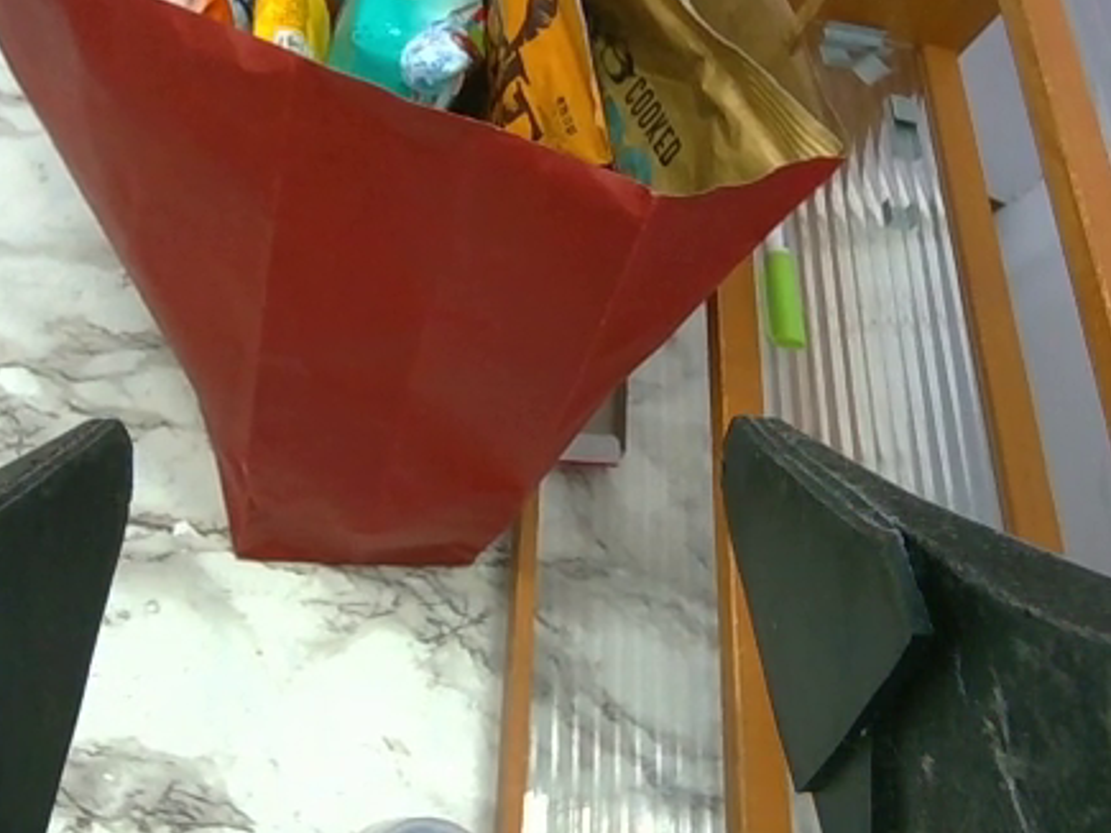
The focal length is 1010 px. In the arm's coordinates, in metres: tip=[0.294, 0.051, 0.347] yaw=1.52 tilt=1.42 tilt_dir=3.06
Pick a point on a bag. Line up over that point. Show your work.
Bag: pixel (397, 292)
Spot straight below the gripper: (257, 746)
Error right in the image: about 0.020 m
Error up in the image: about 0.114 m
Image right, in the arm's axes = (cos(yaw), sin(yaw)) = (cos(1.52), sin(1.52)) = (0.051, 0.999)
Image up, in the arm's axes = (-sin(yaw), cos(yaw)) = (-0.999, 0.051)
Move = error right * image right + error up * image up = 0.020 * (0.051, 0.999) + 0.114 * (-0.999, 0.051) = (-0.113, 0.026) m
Target = tip + move = (0.294, 0.051) + (-0.113, 0.026) = (0.181, 0.077) m
Length of the move = sqrt((-0.113)^2 + 0.026^2) = 0.116 m
Lined up to begin with (within 0.02 m)? 0.116 >= 0.02, so no
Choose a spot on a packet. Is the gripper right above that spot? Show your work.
Packet: pixel (545, 90)
Spot straight below the gripper: (257, 746)
Error right in the image: about 0.059 m
Error up in the image: about 0.170 m
Image right, in the arm's axes = (cos(yaw), sin(yaw)) = (cos(1.52), sin(1.52)) = (0.051, 0.999)
Image up, in the arm's axes = (-sin(yaw), cos(yaw)) = (-0.999, 0.051)
Move = error right * image right + error up * image up = 0.059 * (0.051, 0.999) + 0.170 * (-0.999, 0.051) = (-0.167, 0.068) m
Target = tip + move = (0.294, 0.051) + (-0.167, 0.068) = (0.127, 0.119) m
Length of the move = sqrt((-0.167)^2 + 0.068^2) = 0.180 m
Lined up (within 0.02 m)? 0.180 >= 0.02, so no
